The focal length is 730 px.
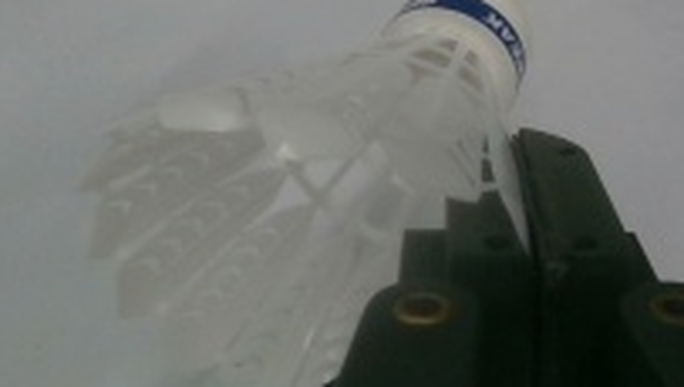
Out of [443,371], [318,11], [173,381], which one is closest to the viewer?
[443,371]

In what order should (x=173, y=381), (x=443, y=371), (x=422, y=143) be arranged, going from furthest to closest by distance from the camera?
(x=173, y=381) > (x=422, y=143) > (x=443, y=371)

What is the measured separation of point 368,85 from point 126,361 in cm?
7.9

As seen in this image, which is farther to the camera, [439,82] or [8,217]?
[8,217]

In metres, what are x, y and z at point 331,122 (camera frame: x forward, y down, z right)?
(0.110, -0.011, -0.001)

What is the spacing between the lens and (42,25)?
17.6 cm

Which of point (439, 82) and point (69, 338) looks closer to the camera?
point (439, 82)

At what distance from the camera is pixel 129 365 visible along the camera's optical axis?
15.4 centimetres

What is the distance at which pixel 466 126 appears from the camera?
103 millimetres

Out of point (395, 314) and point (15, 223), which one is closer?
point (395, 314)

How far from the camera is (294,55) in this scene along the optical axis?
0.19 meters

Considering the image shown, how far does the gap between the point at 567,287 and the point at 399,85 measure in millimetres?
45

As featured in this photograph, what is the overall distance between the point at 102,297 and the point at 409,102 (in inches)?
3.27

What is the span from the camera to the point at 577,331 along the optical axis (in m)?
0.07

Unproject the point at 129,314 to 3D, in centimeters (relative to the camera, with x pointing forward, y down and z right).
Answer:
(15.3, 2.4, -4.1)

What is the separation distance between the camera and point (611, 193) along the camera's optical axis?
19.5 centimetres

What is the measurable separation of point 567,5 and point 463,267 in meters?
0.16

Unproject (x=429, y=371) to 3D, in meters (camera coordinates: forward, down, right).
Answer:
(0.064, 0.015, 0.008)

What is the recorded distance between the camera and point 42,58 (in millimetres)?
173

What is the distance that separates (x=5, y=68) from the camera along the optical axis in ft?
0.56

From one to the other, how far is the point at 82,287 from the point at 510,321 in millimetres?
105

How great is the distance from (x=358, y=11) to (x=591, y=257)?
135mm

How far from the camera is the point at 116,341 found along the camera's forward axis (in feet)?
0.51
